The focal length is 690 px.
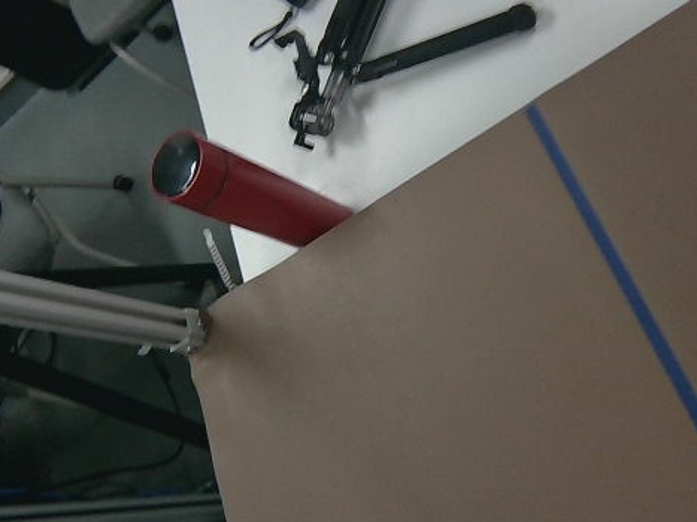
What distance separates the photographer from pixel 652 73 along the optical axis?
0.50 m

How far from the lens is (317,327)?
0.61 m

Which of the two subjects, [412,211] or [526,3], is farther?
[526,3]

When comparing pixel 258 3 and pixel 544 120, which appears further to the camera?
pixel 258 3

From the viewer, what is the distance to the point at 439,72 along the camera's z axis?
69.5 centimetres

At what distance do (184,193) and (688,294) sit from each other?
0.36m

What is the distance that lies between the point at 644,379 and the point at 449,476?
15.5cm

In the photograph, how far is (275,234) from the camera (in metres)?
0.62

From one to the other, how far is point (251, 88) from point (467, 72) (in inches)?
10.94

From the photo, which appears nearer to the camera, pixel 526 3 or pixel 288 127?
pixel 526 3

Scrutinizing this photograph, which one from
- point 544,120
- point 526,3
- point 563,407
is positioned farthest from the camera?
point 526,3

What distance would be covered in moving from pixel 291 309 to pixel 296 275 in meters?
0.03

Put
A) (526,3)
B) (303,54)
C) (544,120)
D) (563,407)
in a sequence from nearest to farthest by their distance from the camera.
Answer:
(563,407)
(544,120)
(526,3)
(303,54)

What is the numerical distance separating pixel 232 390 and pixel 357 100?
0.33 metres

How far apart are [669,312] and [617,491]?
0.12 metres

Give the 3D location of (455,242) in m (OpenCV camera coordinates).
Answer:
(0.086, -0.015, 0.554)

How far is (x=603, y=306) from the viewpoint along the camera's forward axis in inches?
18.86

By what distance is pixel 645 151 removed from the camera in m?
0.49

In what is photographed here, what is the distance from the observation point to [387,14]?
0.76 meters

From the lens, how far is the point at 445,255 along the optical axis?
0.56 metres

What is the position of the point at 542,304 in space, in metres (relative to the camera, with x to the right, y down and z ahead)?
(0.142, 0.032, 0.503)

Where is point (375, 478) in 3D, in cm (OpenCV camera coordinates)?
(2.1, 16.9, 54.1)

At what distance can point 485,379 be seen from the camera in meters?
0.51
